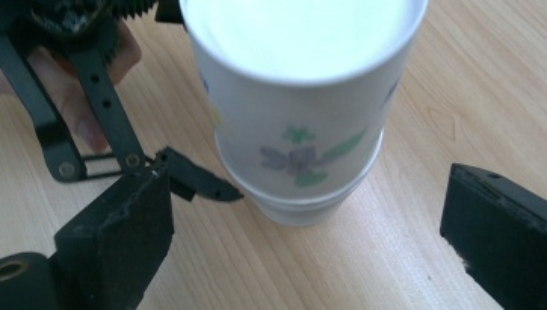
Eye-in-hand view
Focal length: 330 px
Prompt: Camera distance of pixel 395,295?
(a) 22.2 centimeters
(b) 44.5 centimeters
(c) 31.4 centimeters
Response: (a) 22.2 centimeters

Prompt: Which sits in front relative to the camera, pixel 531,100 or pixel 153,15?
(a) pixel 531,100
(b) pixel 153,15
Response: (a) pixel 531,100

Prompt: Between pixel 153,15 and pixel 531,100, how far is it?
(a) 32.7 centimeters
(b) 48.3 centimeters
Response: (a) 32.7 centimeters

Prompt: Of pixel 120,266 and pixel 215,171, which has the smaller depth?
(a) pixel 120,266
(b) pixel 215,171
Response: (a) pixel 120,266

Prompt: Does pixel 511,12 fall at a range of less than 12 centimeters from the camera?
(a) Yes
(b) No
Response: (b) No

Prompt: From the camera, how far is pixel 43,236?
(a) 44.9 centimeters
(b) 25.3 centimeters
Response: (b) 25.3 centimeters

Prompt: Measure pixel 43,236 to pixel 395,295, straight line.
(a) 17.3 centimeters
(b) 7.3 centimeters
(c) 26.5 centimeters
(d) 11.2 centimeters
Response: (c) 26.5 centimeters

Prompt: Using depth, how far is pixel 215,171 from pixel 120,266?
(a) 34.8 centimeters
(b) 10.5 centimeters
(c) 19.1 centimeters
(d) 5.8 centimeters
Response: (c) 19.1 centimeters

